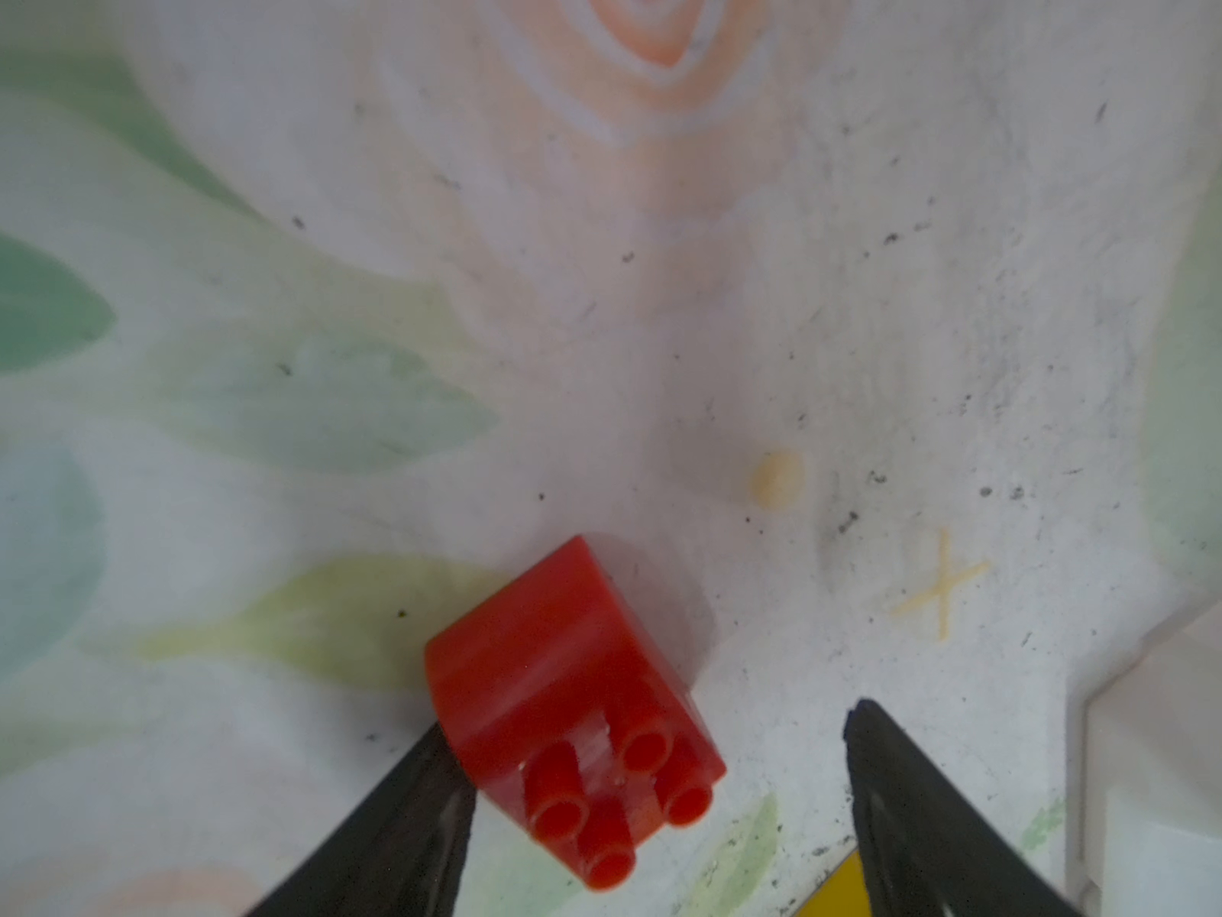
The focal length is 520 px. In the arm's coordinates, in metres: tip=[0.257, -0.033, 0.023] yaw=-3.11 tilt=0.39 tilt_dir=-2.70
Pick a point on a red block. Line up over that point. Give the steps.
Red block: pixel (570, 717)
Where the gripper would land: (662, 739)
Offset right in the picture ~ -0.017 m
Offset up in the picture ~ 0.015 m
Picture right, in the arm's axes = (cos(yaw), sin(yaw)) = (cos(-3.11), sin(-3.11)) = (-1.000, -0.032)
Picture up, in the arm's axes = (-sin(yaw), cos(yaw)) = (0.032, -1.000)
Move = offset right * picture right + offset up * picture up = -0.017 * (-1.000, -0.032) + 0.015 * (0.032, -1.000) = (0.017, -0.014) m
Target = tip + move = (0.257, -0.033) + (0.017, -0.014) = (0.274, -0.047) m
Distance to move = sqrt(0.017**2 + (-0.014)**2) = 0.022 m
Already lined up (within 0.02 m)? 0.022 >= 0.02, so no
